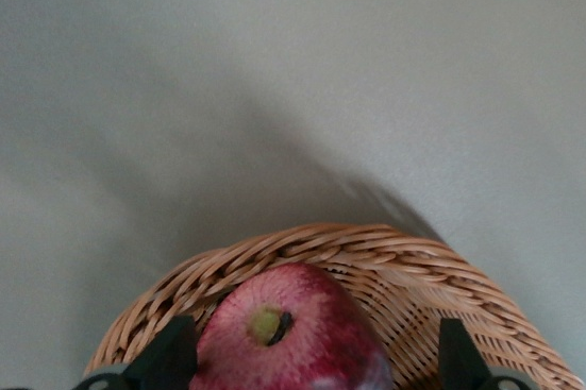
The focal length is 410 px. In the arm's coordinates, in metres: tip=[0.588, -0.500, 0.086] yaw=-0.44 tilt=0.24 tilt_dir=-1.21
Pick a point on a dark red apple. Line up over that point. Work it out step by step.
Dark red apple: pixel (287, 362)
Going straight down, the gripper lands at: (317, 342)
Gap right in the image ≈ -0.012 m
Gap up in the image ≈ 0.004 m
Image right, in the arm's axes = (cos(yaw), sin(yaw)) = (cos(-0.44), sin(-0.44)) = (0.905, -0.426)
Image up, in the arm's axes = (-sin(yaw), cos(yaw)) = (0.426, 0.905)
Move = gap right × image right + gap up × image up = -0.012 × (0.905, -0.426) + 0.004 × (0.426, 0.905) = (-0.009, 0.009) m
Goal = tip + move = (0.588, -0.500) + (-0.009, 0.009) = (0.579, -0.491) m
Distance to move = √((-0.009)² + 0.009²) = 0.013 m
Lined up before the move (within 0.02 m)? 0.013 < 0.02, so yes
